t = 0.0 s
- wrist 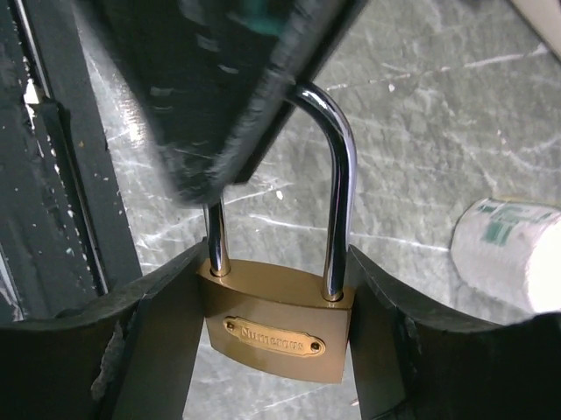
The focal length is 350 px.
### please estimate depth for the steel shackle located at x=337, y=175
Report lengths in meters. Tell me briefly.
0.091 metres from the camera.

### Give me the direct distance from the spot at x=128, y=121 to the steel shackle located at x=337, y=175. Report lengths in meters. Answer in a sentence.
They're about 0.251 metres apart.

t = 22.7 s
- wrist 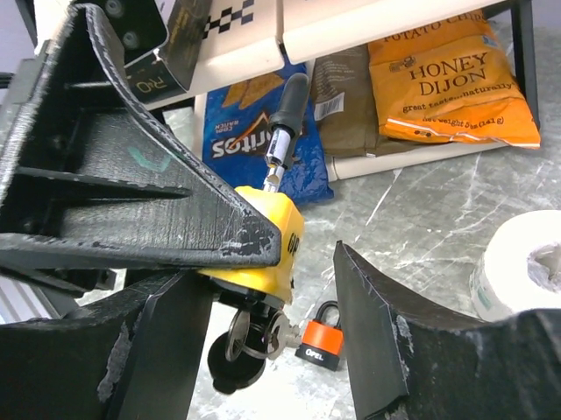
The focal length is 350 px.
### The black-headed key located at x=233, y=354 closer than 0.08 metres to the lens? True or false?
false

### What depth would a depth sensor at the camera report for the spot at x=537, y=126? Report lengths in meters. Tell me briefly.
Maybe 0.396 metres.

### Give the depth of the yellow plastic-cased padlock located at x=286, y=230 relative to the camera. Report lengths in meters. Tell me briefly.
About 0.116 metres from the camera.

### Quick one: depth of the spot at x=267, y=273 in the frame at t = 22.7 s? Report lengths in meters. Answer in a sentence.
I'd say 0.108 metres.

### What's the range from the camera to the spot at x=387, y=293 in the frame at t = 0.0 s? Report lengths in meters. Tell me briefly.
Around 0.089 metres.

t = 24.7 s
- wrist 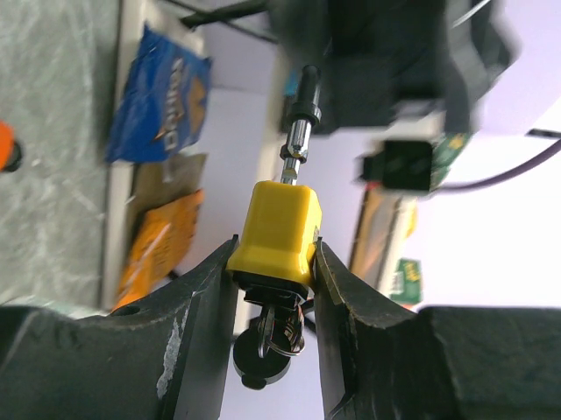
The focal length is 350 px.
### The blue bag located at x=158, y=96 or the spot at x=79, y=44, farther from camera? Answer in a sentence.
That's the blue bag located at x=158, y=96.

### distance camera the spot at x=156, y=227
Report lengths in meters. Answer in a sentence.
I'd say 0.508 metres.

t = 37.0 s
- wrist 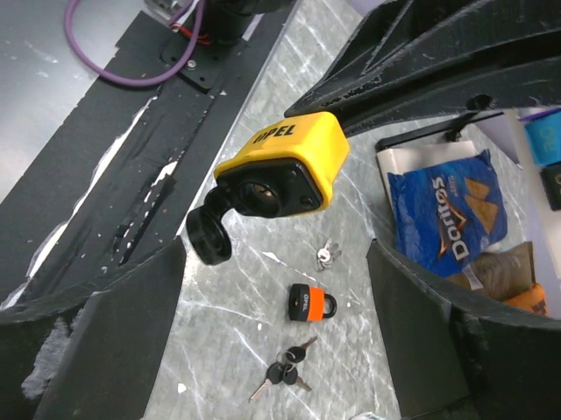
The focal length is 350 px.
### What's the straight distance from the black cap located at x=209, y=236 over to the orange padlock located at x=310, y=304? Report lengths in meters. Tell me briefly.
Just about 0.336 metres.

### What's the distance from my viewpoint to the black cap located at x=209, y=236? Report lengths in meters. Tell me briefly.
Close to 0.119 metres.

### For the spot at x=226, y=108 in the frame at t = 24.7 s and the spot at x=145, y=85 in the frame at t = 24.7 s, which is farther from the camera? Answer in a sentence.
The spot at x=226, y=108 in the frame at t = 24.7 s sits farther back.

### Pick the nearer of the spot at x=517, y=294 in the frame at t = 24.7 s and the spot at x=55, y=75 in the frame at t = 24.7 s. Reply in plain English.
Going with the spot at x=55, y=75 in the frame at t = 24.7 s.

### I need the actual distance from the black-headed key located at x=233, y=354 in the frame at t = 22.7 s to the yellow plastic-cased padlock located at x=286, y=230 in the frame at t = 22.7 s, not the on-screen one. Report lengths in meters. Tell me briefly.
Just about 0.050 metres.

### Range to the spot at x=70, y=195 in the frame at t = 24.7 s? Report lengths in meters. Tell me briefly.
0.414 metres, roughly.

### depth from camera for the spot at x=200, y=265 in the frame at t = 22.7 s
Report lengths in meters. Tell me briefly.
Depth: 0.104 metres.

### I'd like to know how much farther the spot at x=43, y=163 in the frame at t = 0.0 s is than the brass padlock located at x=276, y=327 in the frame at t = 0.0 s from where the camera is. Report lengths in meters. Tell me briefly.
Roughly 0.159 metres.

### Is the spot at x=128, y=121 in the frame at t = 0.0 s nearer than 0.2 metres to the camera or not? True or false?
false

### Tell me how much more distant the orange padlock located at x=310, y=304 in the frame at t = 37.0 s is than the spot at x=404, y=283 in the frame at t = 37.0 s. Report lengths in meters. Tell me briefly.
Just about 0.325 metres.

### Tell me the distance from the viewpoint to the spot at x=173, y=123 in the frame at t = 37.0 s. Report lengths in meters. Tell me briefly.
Roughly 0.412 metres from the viewpoint.

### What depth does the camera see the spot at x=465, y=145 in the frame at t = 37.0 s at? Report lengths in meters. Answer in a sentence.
I'd estimate 0.666 metres.

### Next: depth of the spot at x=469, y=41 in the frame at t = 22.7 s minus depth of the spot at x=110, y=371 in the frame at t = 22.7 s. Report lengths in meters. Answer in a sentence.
The spot at x=469, y=41 in the frame at t = 22.7 s is 0.361 metres farther back.

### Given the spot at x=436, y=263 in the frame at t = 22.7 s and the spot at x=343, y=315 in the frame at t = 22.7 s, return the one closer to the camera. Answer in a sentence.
That would be the spot at x=343, y=315 in the frame at t = 22.7 s.

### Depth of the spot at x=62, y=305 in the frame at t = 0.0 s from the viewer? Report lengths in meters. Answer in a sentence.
I'd estimate 0.293 metres.

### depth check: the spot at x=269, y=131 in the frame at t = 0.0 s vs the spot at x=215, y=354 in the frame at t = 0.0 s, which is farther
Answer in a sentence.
The spot at x=215, y=354 in the frame at t = 0.0 s is more distant.

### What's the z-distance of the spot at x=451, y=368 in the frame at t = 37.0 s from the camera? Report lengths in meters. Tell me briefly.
About 0.075 metres from the camera.

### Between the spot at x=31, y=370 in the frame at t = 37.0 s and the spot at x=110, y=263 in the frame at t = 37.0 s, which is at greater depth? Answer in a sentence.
The spot at x=110, y=263 in the frame at t = 37.0 s is farther.

